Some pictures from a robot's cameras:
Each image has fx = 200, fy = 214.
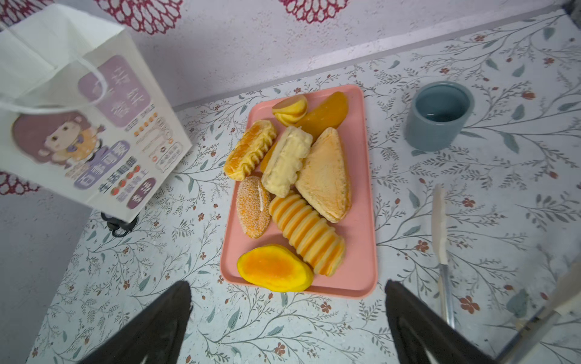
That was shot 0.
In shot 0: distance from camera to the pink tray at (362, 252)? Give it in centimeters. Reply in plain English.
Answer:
Its depth is about 31.2 cm.
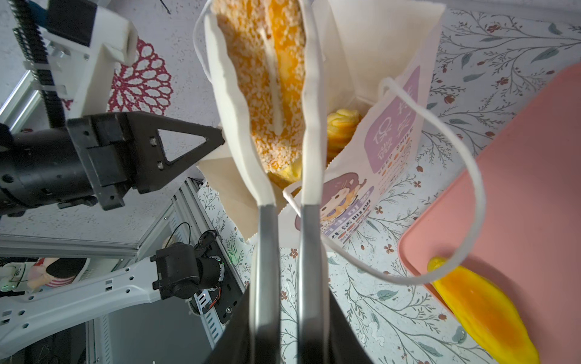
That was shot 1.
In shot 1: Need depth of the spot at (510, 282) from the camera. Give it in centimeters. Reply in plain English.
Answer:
Roughly 26.1 cm from the viewpoint.
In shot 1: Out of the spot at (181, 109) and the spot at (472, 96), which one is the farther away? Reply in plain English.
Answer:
My answer is the spot at (181, 109).
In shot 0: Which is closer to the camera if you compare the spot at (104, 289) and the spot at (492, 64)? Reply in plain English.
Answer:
That would be the spot at (492, 64).
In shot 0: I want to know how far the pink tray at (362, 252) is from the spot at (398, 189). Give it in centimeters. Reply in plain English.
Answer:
They're about 11.5 cm apart.
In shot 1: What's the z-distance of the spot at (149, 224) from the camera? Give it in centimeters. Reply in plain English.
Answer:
That's 67.4 cm.
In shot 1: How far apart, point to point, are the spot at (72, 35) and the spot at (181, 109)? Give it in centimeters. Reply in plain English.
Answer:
I'd say 42.5 cm.
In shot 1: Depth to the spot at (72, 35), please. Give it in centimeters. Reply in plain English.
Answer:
The camera is 14.6 cm from the spot at (72, 35).
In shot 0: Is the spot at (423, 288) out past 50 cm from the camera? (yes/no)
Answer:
no
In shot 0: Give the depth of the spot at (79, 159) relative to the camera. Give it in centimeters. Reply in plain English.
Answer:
Depth: 30.9 cm.
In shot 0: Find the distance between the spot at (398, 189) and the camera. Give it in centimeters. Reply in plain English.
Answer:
33.3 cm from the camera.
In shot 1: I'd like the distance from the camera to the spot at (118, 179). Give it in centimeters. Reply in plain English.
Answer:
About 15.0 cm.
